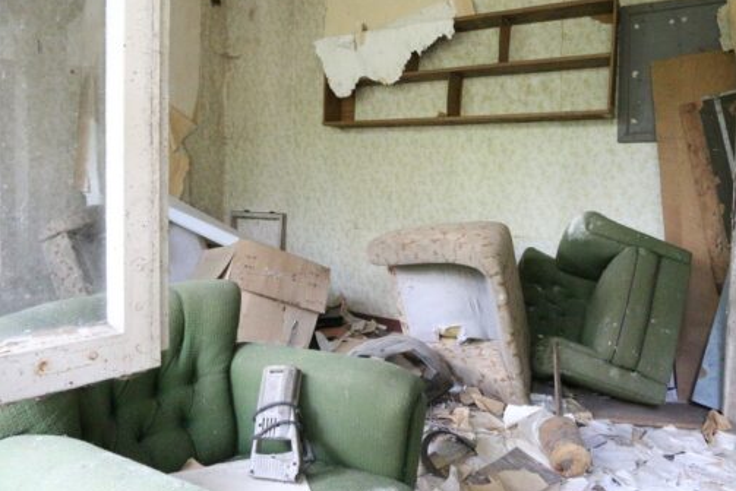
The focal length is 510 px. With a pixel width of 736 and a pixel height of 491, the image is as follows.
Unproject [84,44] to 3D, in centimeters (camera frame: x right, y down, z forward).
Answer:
(-44, -31, 80)

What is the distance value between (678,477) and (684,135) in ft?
5.13

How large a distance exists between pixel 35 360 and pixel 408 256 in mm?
1548

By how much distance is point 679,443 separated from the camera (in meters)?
1.99

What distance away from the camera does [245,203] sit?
166 inches

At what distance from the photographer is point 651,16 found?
2489mm

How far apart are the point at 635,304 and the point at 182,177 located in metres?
3.20

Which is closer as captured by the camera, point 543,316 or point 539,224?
point 543,316

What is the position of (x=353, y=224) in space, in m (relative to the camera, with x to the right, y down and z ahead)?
(-0.09, -0.16, 3.65)

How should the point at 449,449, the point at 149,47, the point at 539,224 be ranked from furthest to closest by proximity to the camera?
the point at 539,224
the point at 449,449
the point at 149,47

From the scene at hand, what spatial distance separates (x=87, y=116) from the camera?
0.81 metres

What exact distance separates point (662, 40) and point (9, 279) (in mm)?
2867

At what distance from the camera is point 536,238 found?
2.94 metres

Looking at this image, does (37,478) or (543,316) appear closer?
(37,478)

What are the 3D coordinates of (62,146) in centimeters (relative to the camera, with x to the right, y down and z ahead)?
(-47, -16, 82)

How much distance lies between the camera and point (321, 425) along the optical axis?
1.35 metres

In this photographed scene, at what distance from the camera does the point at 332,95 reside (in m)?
3.58

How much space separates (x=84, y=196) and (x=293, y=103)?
319 cm

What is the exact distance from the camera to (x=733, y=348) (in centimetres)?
202

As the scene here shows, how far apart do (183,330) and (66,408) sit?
334 millimetres

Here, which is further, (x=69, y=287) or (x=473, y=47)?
(x=473, y=47)

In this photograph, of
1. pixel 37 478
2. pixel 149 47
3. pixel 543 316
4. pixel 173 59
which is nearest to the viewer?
pixel 149 47

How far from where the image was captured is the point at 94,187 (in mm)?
804
